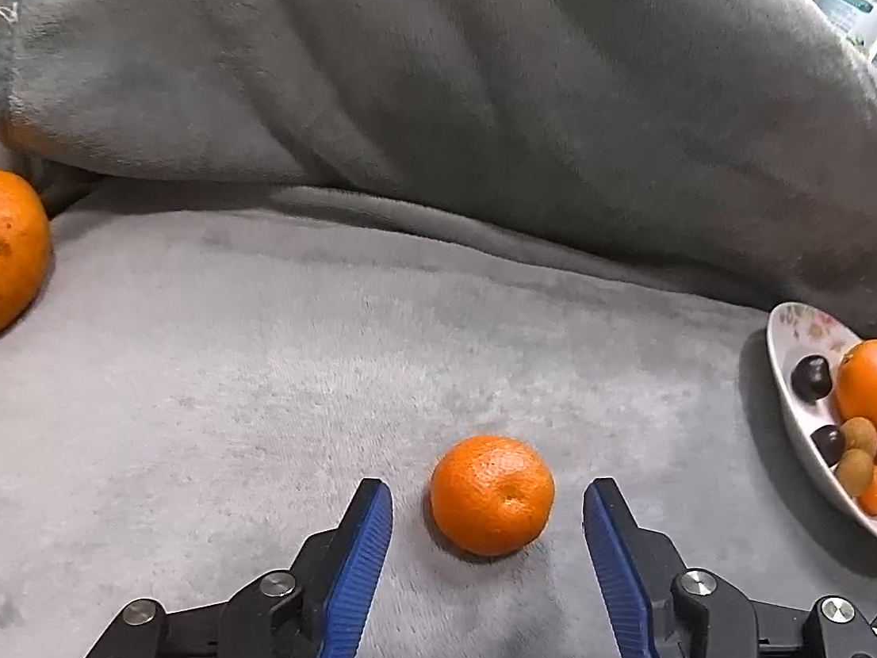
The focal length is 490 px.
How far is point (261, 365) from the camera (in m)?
0.163
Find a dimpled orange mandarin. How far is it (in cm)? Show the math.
Position in the image: (491, 495)
Edges: (428, 489), (552, 504)
Apparent size = sqrt((552 - 428)^2 + (504 - 489)^2) = 125 px
Real size ≈ 3.7 cm
Depth = focal length * real size / apparent size = 490 * 3.7 / 125 = 14.5 cm
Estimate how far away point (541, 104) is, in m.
0.189
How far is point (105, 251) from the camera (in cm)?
16.8
